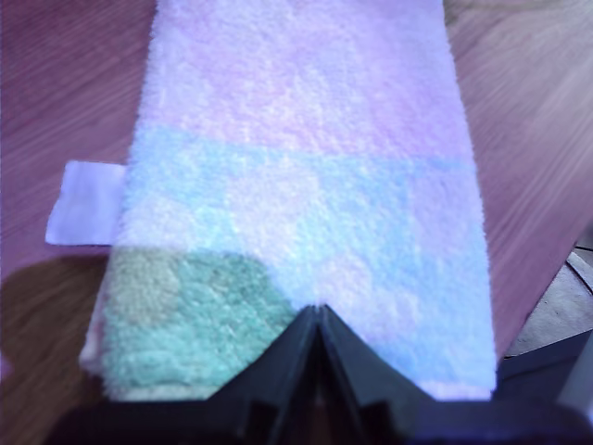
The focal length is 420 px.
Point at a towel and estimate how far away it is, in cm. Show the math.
Pixel: (301, 171)
Endpoints: (124, 200), (480, 199)
Size in pixels = sqrt((480 - 124)^2 + (200 - 199)^2) = 356 px
Real size ≈ 12.9 cm
Depth = focal length * real size / size in pixels = 420 * 12.9 / 356 = 15.2 cm
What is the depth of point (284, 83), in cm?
16.3
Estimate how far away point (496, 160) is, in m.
0.184
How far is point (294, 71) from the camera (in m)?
0.166
